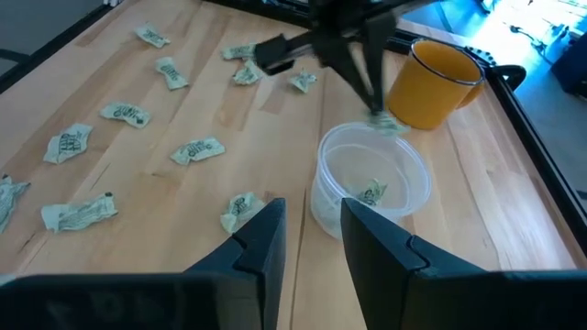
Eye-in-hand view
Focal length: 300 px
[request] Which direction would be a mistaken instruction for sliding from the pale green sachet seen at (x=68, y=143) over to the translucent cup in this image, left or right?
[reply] left
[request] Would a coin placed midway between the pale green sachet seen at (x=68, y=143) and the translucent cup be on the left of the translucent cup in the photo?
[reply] yes
